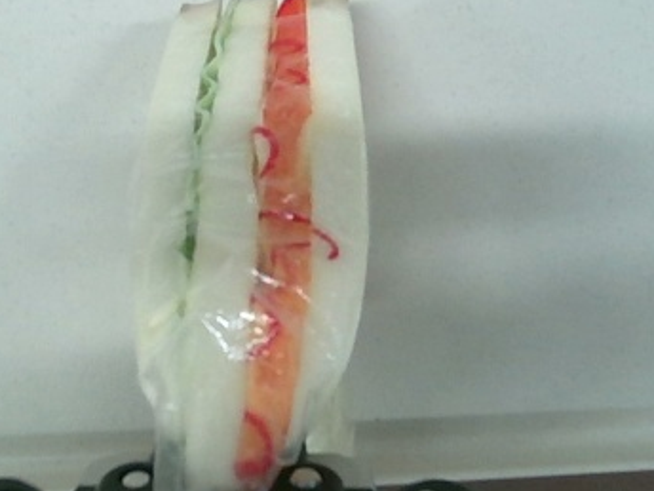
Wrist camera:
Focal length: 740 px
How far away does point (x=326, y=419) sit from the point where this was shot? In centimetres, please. 15.0 cm.
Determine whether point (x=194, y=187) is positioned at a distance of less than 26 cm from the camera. Yes.
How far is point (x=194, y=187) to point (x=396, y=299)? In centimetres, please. 11.2 cm.
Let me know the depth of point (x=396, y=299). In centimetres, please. 25.3 cm.
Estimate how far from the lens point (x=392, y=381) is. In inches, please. 10.3 in.
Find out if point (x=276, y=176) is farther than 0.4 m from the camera No.
